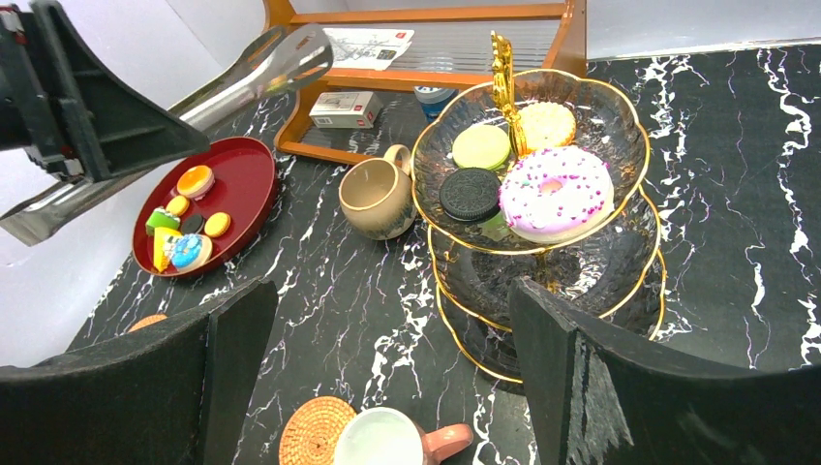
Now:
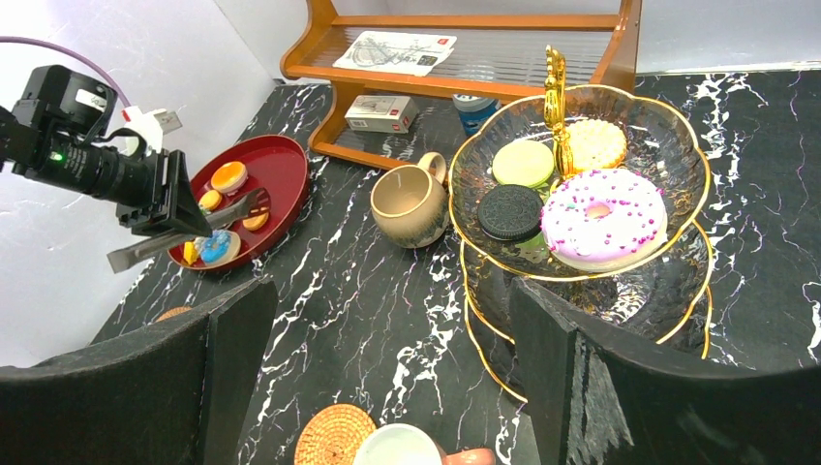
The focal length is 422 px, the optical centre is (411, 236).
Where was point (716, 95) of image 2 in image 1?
[663, 77]
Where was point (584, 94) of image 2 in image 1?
[534, 78]
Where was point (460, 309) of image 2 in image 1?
[433, 295]
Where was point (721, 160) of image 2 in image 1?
[670, 137]
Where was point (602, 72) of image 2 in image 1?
[552, 58]
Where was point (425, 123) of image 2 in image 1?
[389, 117]
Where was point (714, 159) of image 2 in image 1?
[663, 137]
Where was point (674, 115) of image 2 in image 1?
[616, 94]
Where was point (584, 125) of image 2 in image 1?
[536, 108]
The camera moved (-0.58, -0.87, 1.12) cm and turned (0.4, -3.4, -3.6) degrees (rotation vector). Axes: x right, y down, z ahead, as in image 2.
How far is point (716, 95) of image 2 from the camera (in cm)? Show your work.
In image 1: (663, 77)
Lens distortion: small
With the camera's turn undone = (663, 77) rotated by (-0.4, 3.4, 3.6) degrees = (707, 92)
Disparity in x = 707 - 716 = -9 px, too small to triangulate
Estimated depth: about 55.4 cm
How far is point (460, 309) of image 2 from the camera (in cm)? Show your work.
In image 1: (433, 295)
Lens distortion: small
With the camera's turn undone = (433, 295) rotated by (-0.4, 3.4, 3.6) degrees = (454, 300)
Disparity in y = 300 - 309 = -9 px, too small to triangulate
Estimated depth: about 51.6 cm
